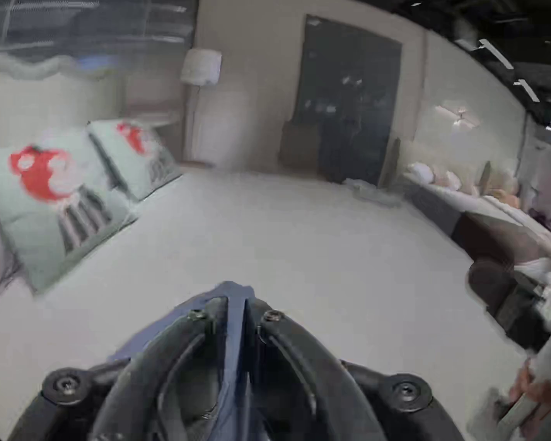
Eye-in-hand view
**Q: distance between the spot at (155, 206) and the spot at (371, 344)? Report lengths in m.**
About 0.810 metres

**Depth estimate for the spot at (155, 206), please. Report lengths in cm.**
About 74.6 centimetres

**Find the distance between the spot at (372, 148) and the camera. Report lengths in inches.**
About 112.5 inches

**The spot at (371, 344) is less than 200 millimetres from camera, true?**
No

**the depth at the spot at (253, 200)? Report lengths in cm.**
About 94.1 centimetres

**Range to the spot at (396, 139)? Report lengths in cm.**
About 277.7 centimetres

